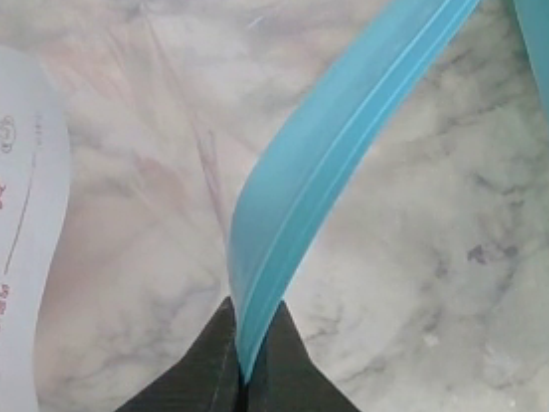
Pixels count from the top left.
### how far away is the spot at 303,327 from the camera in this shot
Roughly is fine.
approx. 34 centimetres

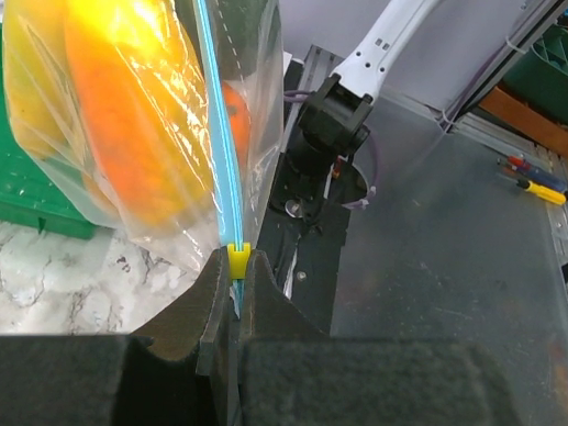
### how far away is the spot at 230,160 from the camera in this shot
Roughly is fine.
approx. 15 centimetres

